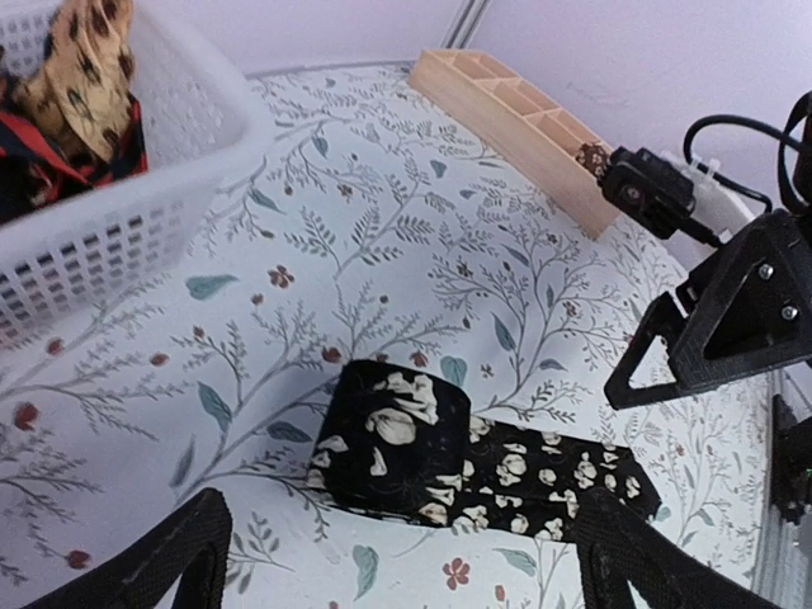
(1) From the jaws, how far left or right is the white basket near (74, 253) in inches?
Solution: 5.3 inches to the left.
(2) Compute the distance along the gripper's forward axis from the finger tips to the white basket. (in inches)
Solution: 2.8 inches.
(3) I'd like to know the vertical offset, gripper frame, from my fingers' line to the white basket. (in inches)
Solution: 1.7 inches up.
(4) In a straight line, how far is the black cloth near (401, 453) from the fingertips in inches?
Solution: 3.1 inches.
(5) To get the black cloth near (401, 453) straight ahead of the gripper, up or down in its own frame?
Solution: Down.
